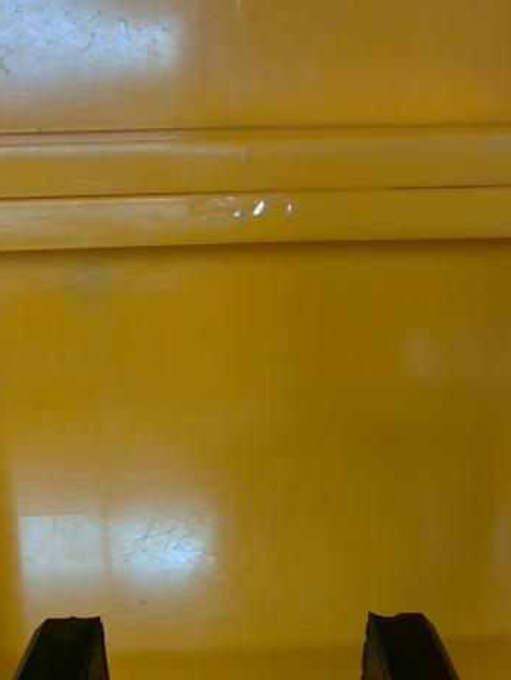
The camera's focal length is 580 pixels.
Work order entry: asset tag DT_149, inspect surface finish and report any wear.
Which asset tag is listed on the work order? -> The asset tag listed is DT_149.
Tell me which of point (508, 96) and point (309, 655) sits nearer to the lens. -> point (508, 96)
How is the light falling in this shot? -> Light glares off the glossy surface in pale patches, mainly at the upper left and lower left.
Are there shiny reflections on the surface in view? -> Yes, there are.
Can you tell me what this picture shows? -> A close view of a glossy yellow-orange surface crossed by horizontal ridges, with two dark gripper tips at the bottom edge.
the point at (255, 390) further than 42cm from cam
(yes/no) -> no
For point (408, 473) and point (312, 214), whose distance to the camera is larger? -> point (408, 473)
